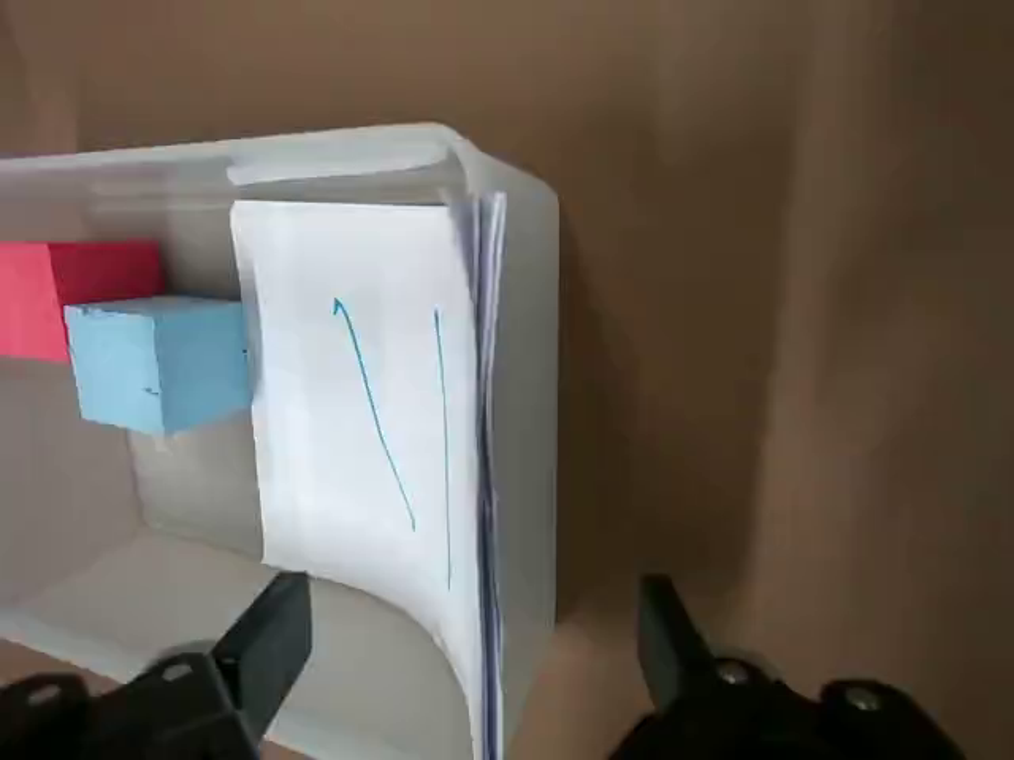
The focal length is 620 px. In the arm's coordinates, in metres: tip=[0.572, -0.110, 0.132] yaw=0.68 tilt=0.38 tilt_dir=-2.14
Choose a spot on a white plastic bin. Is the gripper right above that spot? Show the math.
White plastic bin: at (523, 398)
Where the gripper would land: (601, 433)
Offset right in the image ≈ -0.017 m
Offset up in the image ≈ 0.028 m
Image right, in the arm's axes = (cos(yaw), sin(yaw)) = (cos(0.68), sin(0.68)) = (0.778, 0.629)
Image up, in the arm's axes = (-sin(yaw), cos(yaw)) = (-0.629, 0.778)
Move = offset right · image right + offset up · image up = -0.017 · (0.778, 0.629) + 0.028 · (-0.629, 0.778) = (-0.031, 0.011) m
Target = tip + move = (0.572, -0.110) + (-0.031, 0.011) = (0.541, -0.099) m
Length of the move = √((-0.031)² + 0.011²) = 0.033 m
Lined up (within 0.02 m)? 0.033 ≥ 0.02, so no
